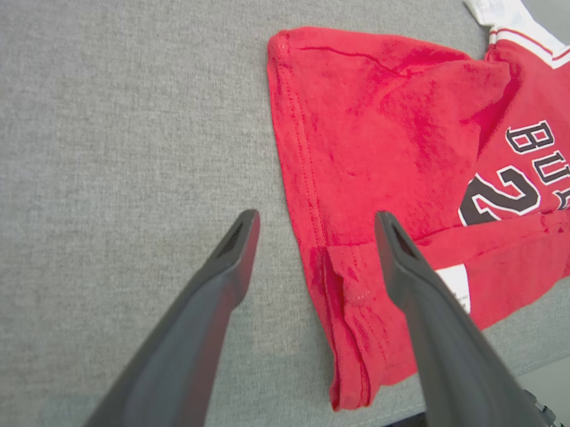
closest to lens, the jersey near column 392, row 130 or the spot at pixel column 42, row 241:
the spot at pixel column 42, row 241
